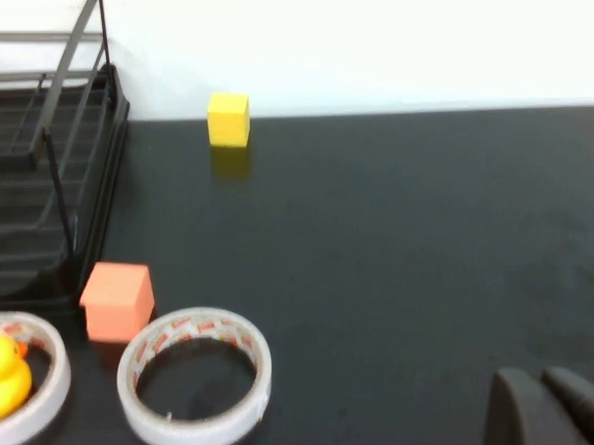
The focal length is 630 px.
The camera sees the surface at (102, 146) at a depth of 564 mm.
In this image, the depth of the surface at (458, 134) is roughly 653 mm.
From the camera, the surface at (46, 18) is more distant than the surface at (139, 356) by 220 mm.
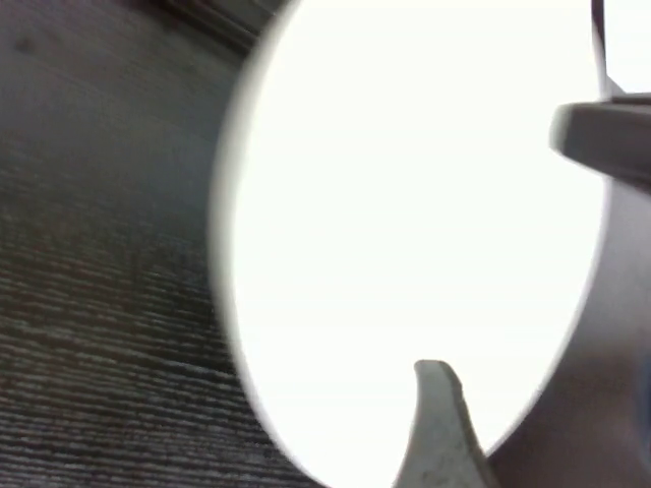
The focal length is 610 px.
The camera sees the surface at (33, 248) at a depth of 338 mm.
In this image, the depth of the surface at (115, 138) is roughly 377 mm.
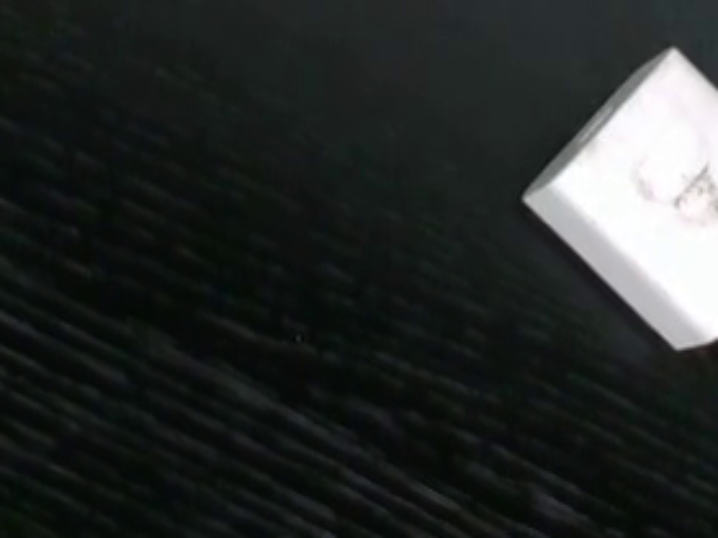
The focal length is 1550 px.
The camera sees the surface at (533, 456) at a depth of 363 mm.
In this image, the depth of the surface at (186, 276) is roughly 354 mm.
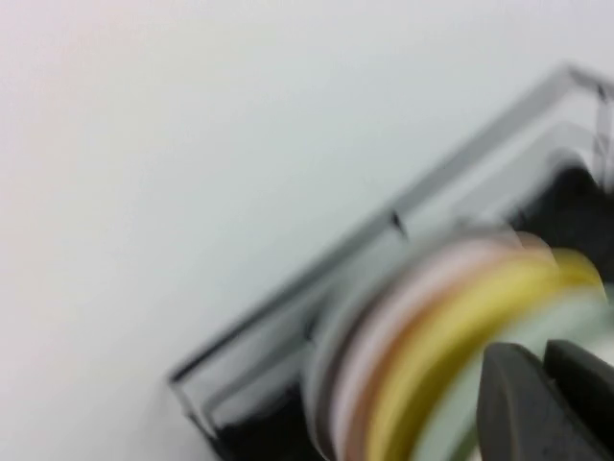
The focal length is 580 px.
The camera sees the surface at (585, 296) at a depth of 347 mm.
In this image, the depth of the surface at (555, 125) is roughly 478 mm.
